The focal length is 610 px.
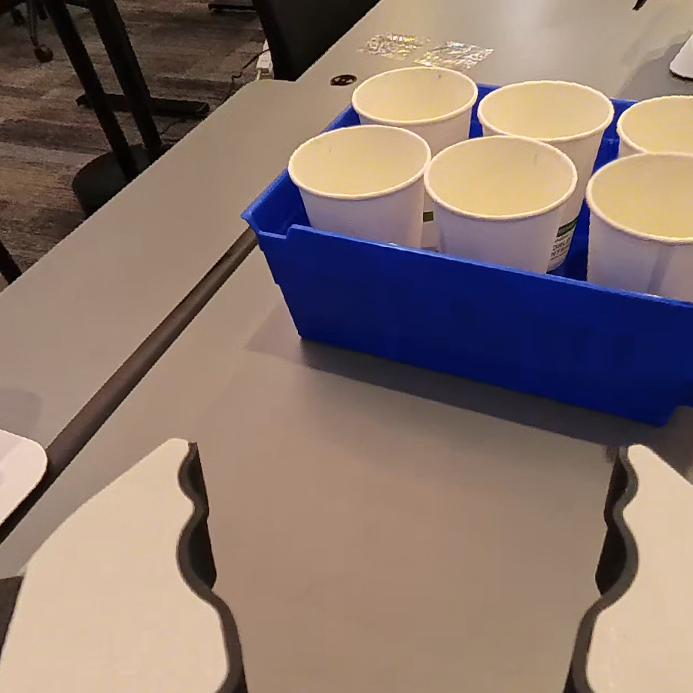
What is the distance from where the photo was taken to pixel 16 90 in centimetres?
302.9

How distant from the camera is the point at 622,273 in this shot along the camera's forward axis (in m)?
0.340

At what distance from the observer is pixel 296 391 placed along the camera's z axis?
16.88 inches

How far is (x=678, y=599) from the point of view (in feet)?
0.244

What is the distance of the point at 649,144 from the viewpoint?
416 millimetres

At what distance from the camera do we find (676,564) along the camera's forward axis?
0.081 metres

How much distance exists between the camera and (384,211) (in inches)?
15.39
